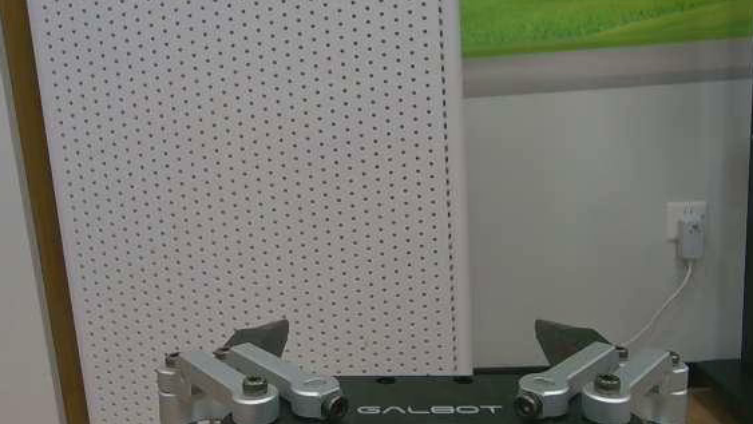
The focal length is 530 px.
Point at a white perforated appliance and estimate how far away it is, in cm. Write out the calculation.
Position in the image: (242, 150)
Edge pixels: (56, 193), (462, 177)
Span in pixels = √((462 - 56)² + (193 - 177)²) = 406 px
Actual span ≈ 53.6 cm
Distance from the camera = focal length × actual span / span in pixels = 530 × 53.6 / 406 = 70.0 cm
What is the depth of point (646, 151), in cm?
113.4
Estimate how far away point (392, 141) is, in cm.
65.3
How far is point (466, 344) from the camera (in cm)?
69.7
